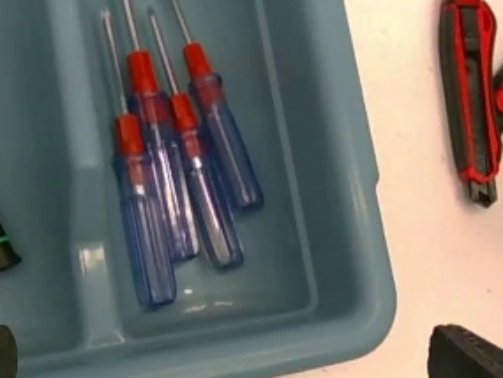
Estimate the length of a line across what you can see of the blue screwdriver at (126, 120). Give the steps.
True size ≈ 16.3 cm
Opposite edges: (106, 10), (160, 306)
Size in the image = sqrt((160 - 106)^2 + (306 - 10)^2) = 301 px
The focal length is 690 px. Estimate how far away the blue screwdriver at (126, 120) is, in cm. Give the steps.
Distance = focal length * true size / size in the image = 690 * 16.3 / 301 = 37.4 cm
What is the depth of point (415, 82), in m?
0.474
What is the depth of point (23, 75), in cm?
34.5
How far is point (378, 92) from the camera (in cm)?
46.1
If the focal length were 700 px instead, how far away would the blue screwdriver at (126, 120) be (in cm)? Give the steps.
Distance = focal length * true size / size in the image = 700 * 16.3 / 301 = 37.9 cm
